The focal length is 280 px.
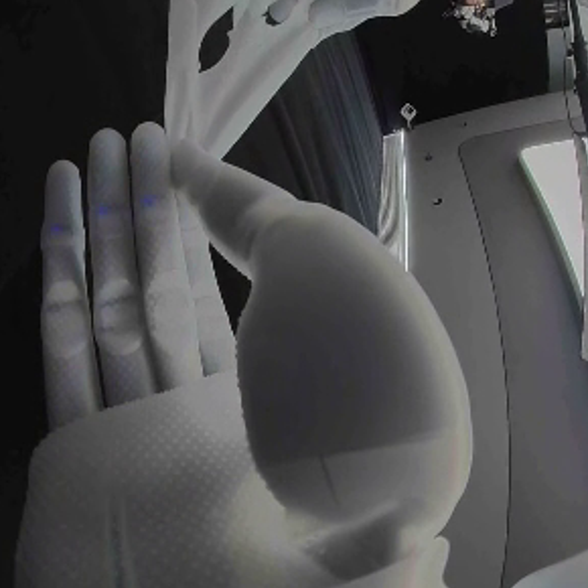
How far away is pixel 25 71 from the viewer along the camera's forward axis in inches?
7.43

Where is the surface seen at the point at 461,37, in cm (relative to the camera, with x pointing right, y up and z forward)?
(157.1, 171.8, 175.6)

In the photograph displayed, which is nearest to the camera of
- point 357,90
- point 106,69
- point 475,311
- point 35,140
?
point 35,140

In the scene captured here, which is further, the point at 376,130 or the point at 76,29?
the point at 376,130

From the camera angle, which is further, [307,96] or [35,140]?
[307,96]

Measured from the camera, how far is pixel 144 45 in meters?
0.352

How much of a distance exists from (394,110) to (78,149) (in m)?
2.862

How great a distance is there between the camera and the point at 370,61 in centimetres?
217.4

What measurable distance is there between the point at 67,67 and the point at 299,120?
0.783 metres

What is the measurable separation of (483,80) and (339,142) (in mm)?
1939

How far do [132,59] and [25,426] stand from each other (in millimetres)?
481

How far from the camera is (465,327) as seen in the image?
134.0cm

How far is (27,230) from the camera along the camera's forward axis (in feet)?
0.736

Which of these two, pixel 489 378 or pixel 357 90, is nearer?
pixel 489 378

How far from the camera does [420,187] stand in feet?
6.667

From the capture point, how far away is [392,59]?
2106 millimetres

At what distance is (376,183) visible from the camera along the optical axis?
201.7cm

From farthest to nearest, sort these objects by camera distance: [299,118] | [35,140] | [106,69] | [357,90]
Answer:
[357,90] > [299,118] > [106,69] > [35,140]

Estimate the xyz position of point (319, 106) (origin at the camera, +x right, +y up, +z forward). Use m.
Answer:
(0.126, 0.648, 1.076)

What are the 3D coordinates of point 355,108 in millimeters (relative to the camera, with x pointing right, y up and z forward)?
(446, 984, 1656)

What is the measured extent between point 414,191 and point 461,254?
2.179 ft

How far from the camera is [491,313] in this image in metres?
1.291

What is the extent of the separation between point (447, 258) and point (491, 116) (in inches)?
56.54
